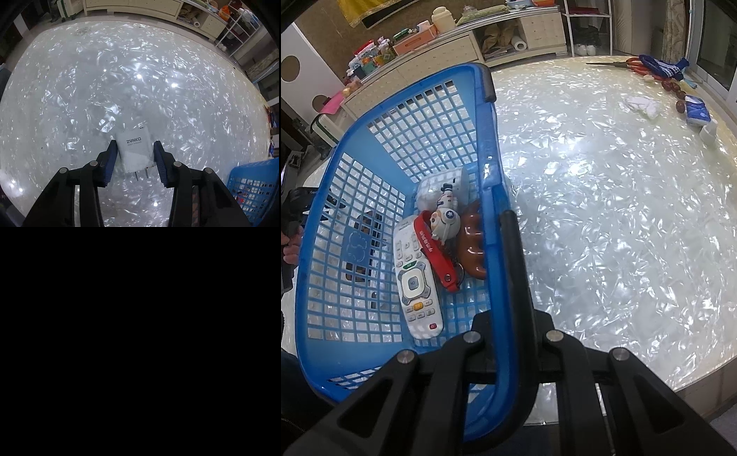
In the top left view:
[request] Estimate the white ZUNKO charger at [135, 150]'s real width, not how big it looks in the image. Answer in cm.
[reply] Just about 3.2 cm.
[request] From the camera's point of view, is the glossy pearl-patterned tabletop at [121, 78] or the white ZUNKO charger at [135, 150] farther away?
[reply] The more distant is the glossy pearl-patterned tabletop.
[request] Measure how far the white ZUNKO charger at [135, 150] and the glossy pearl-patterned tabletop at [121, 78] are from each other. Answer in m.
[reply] About 0.107 m, straight-line.
